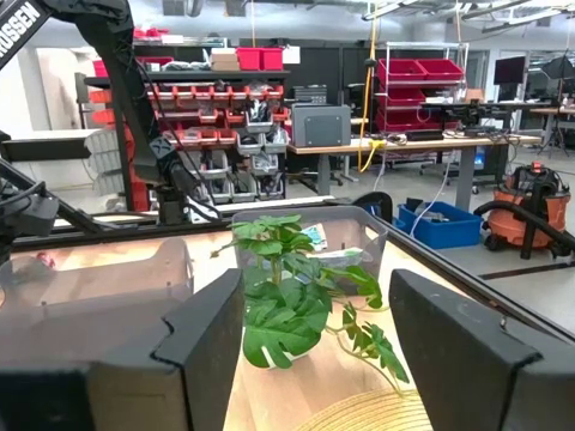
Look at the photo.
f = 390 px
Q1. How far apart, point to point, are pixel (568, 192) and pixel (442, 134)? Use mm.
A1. approximately 867 mm

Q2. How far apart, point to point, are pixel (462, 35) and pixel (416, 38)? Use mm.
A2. approximately 606 mm

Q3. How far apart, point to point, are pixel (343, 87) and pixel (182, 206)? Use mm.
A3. approximately 3351 mm

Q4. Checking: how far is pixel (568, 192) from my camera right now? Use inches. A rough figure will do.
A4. approximately 97 in

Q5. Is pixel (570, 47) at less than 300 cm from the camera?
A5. no

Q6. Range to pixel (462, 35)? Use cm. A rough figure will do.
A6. approximately 499 cm

